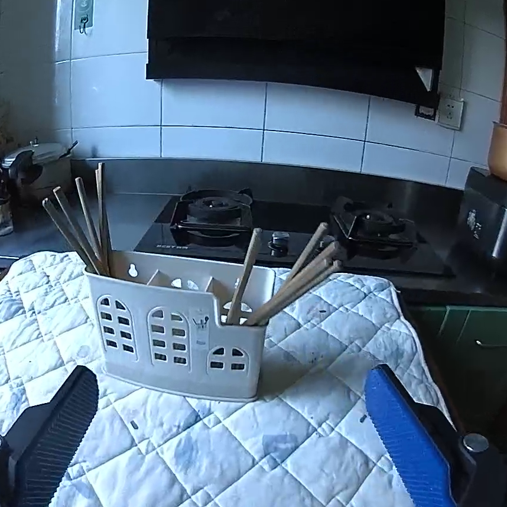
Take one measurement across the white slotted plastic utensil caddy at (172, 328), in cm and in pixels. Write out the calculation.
Physical size: about 15.5 cm
Opposite edges: (165, 391), (181, 257)
Size in pixels = sqrt((181 - 165)^2 + (391 - 257)^2) = 135 px
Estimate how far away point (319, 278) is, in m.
0.272
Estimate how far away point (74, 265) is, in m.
0.662
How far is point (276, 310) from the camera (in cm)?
32.9
